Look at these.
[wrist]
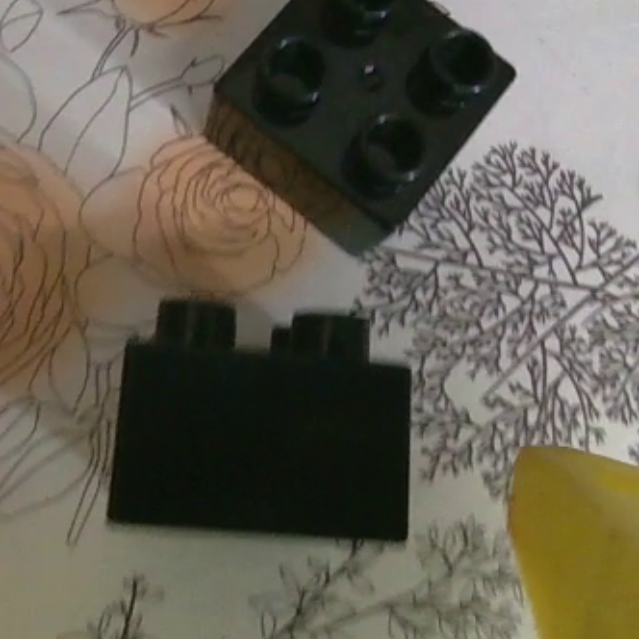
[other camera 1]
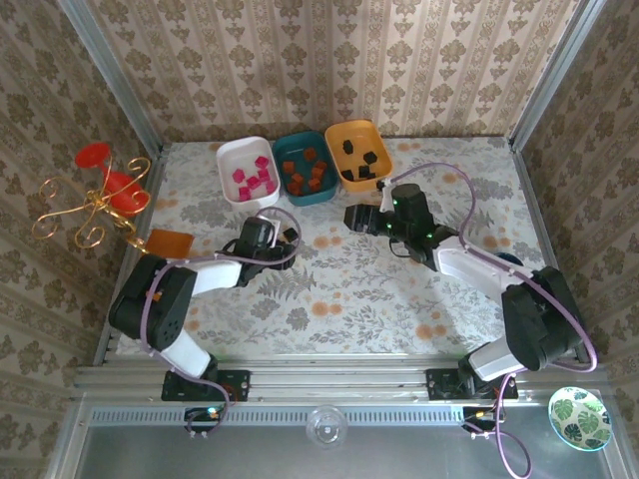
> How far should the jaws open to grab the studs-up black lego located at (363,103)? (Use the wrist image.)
3.1 cm
